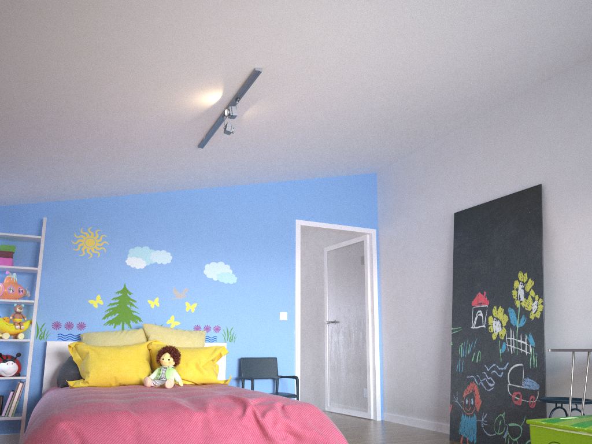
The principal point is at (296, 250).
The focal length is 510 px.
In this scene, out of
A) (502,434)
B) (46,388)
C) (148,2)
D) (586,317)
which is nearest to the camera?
(148,2)

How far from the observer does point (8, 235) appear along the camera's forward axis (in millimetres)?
4149

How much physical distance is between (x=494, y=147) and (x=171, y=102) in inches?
113

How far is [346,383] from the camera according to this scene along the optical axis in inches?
239

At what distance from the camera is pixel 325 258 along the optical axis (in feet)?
22.1

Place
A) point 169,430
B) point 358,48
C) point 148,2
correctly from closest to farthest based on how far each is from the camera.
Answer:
point 148,2 < point 169,430 < point 358,48

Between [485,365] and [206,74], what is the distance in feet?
10.1

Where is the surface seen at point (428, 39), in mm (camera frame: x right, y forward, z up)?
(743, 2866, 1182)

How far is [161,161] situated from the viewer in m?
4.02

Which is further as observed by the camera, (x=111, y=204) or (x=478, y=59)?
(x=111, y=204)

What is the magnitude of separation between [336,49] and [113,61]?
1.15 m

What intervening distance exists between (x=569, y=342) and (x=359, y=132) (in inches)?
90.0

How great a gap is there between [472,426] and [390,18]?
318 cm

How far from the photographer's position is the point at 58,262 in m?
4.45

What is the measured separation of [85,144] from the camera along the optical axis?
133 inches

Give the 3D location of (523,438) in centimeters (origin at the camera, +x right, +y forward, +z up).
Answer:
(164, 369, -136)

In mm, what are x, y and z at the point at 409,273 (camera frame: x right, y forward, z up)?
(1190, 5392, -242)

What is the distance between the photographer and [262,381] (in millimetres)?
5060

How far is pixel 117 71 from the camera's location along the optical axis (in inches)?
99.3

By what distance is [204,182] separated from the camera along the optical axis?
493 centimetres

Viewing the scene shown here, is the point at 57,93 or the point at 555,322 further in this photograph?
the point at 555,322

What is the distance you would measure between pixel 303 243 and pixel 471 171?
3490 millimetres
